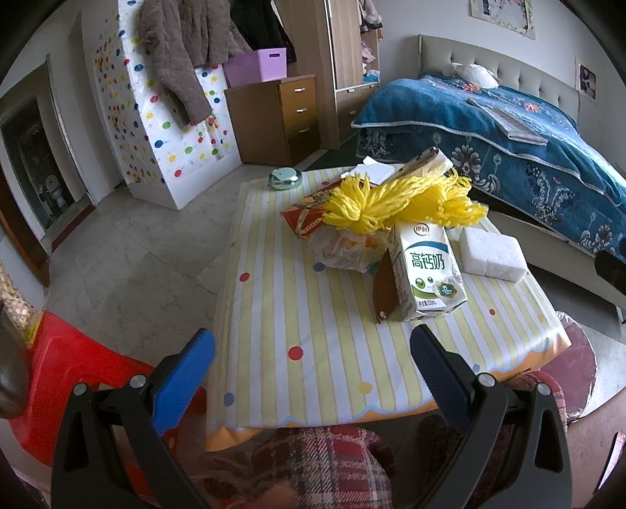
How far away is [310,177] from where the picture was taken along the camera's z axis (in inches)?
18.47

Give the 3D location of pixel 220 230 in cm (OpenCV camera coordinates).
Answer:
(-43.4, -16.2, 108.3)

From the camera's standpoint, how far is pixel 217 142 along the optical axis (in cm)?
131.1

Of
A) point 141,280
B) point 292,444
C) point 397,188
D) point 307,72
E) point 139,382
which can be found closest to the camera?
point 139,382

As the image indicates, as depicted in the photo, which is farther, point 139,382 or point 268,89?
point 268,89

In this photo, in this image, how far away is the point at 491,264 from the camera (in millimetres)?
241

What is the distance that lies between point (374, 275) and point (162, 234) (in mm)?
1242

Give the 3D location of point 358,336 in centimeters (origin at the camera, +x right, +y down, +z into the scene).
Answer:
(4.6, 7.2, 22.9)

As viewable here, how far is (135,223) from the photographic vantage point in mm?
1275

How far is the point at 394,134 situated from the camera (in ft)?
1.881

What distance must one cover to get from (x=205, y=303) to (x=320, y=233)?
66.5cm

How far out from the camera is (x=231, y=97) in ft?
3.917

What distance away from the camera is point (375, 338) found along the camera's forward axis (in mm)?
226

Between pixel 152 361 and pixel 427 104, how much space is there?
1113 millimetres

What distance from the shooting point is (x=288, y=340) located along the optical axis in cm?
23.5

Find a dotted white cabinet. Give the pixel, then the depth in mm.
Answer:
(157, 129), 927 mm

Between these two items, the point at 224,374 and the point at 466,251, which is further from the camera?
the point at 466,251

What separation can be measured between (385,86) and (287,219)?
506 millimetres
